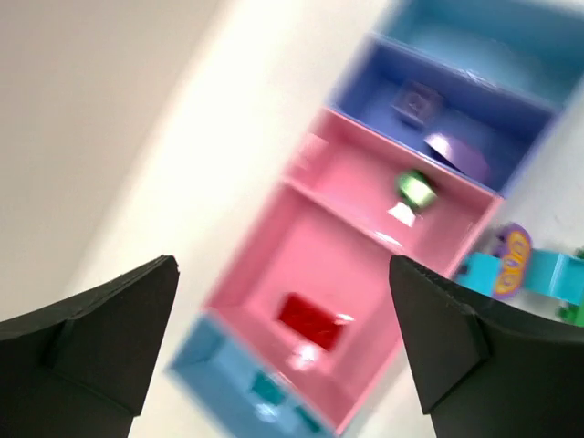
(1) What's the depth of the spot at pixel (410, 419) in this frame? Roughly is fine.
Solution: 328 millimetres
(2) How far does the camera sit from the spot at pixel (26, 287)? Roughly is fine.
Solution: 456 millimetres
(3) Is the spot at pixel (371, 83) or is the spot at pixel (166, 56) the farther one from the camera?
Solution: the spot at pixel (166, 56)
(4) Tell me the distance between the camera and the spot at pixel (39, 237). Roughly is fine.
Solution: 434 millimetres
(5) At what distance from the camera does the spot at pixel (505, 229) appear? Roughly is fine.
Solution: 282 millimetres
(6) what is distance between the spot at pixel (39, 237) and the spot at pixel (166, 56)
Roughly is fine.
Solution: 274 millimetres
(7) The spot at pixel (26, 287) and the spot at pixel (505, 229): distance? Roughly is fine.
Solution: 548 millimetres
